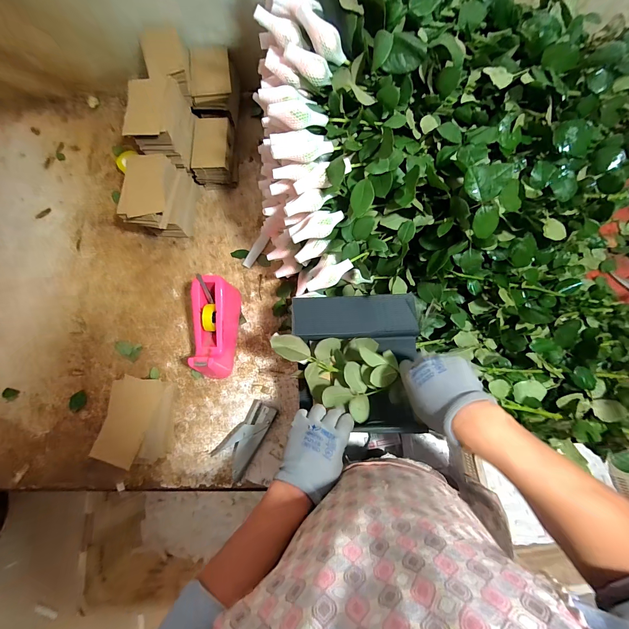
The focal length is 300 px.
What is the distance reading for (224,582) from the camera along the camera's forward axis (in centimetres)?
32.3

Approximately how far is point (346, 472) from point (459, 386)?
202 millimetres

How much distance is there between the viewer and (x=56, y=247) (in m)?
0.728

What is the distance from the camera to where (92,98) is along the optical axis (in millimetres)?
839

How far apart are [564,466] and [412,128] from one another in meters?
0.464

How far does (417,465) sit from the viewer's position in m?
0.444

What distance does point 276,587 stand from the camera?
9.38 inches

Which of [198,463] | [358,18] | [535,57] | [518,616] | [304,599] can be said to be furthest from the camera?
[198,463]

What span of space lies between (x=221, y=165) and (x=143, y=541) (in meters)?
1.342

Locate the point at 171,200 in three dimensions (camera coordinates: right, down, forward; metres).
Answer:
(-0.311, -0.247, 0.646)

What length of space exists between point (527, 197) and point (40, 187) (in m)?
1.098

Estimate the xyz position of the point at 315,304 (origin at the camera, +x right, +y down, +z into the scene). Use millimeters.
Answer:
(1, -17, 506)

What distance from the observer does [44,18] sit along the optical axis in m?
0.670

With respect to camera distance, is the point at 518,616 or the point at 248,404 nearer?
the point at 518,616

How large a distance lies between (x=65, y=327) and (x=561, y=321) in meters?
1.114

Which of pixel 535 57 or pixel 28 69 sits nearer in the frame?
pixel 535 57

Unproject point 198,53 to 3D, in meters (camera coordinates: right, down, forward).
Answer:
(-0.264, -0.596, 0.681)

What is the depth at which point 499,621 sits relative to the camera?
178mm

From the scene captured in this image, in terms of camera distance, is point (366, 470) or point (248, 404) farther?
point (248, 404)

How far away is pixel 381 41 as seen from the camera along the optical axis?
0.379 m

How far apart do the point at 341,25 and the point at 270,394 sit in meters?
0.637

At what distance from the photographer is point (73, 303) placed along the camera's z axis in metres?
0.692

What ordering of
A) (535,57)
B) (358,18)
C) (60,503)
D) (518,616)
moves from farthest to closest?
1. (60,503)
2. (535,57)
3. (358,18)
4. (518,616)
